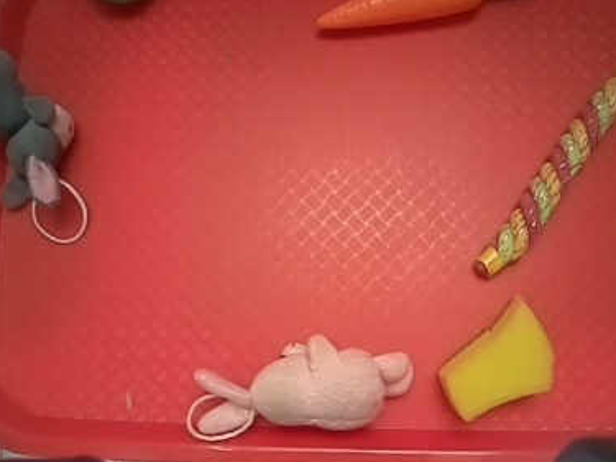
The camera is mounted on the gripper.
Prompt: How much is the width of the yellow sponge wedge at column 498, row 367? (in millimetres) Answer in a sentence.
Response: From the image, the width of the yellow sponge wedge at column 498, row 367 is estimated at 40 millimetres.

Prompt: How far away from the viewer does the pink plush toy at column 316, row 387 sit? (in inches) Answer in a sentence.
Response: From where the picture was taken, the pink plush toy at column 316, row 387 is about 10.8 inches away.

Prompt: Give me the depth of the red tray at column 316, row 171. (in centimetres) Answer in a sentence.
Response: In this image, the depth of the red tray at column 316, row 171 is roughly 31.8 centimetres.

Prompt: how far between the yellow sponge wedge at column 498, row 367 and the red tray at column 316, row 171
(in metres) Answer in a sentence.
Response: The segment joining the yellow sponge wedge at column 498, row 367 and the red tray at column 316, row 171 has a length of 0.151 metres.

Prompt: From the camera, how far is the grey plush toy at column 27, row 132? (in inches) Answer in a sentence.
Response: Relative to the camera, the grey plush toy at column 27, row 132 sits at a depth of 11.7 inches.

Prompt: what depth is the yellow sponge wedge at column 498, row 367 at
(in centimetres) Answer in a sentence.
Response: From the viewpoint of this photo, the yellow sponge wedge at column 498, row 367 is 28.7 centimetres away.

